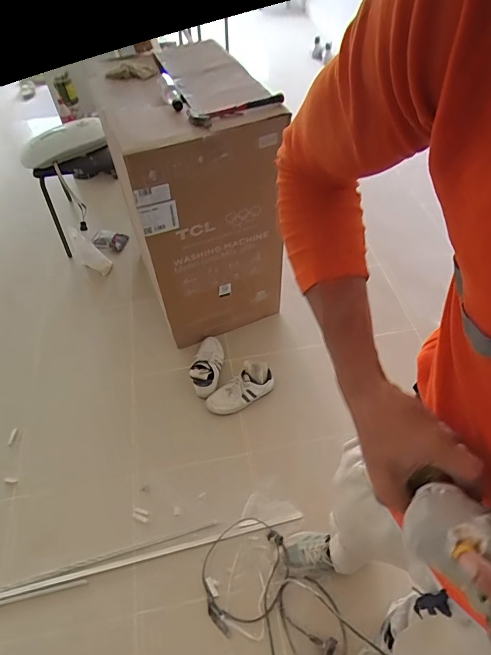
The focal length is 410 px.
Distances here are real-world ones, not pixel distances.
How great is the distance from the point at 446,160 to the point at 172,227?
3.958ft

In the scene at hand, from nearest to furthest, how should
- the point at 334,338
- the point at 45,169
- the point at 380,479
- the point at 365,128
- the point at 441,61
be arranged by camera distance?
the point at 441,61
the point at 365,128
the point at 380,479
the point at 334,338
the point at 45,169

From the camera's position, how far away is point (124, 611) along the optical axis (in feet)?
4.014

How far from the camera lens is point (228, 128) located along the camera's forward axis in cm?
121.4

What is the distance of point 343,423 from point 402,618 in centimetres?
70.0

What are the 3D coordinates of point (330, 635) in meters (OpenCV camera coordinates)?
(0.241, 0.870, 1.165)

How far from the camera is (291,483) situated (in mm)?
1459

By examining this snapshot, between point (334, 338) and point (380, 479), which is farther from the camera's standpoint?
point (334, 338)

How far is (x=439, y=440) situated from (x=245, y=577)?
118.1cm

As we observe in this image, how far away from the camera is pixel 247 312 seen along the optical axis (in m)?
1.875

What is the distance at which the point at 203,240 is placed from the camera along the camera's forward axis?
1.460 meters

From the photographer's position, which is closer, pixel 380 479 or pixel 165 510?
pixel 380 479

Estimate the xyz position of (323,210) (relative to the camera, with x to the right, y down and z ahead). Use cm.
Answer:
(7.8, -11.8, 41.6)

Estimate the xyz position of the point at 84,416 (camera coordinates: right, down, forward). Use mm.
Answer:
(-719, 397, 1848)

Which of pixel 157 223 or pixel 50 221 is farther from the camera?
pixel 50 221

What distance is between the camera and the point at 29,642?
118.4cm

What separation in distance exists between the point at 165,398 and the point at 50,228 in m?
1.019

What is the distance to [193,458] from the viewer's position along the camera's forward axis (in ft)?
5.004

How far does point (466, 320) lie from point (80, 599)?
1432 mm

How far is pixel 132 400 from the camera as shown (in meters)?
1.813

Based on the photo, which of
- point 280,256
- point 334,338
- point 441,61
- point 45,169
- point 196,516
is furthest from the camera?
point 45,169

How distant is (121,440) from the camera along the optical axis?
1774 millimetres

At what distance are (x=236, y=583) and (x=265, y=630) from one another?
0.475ft
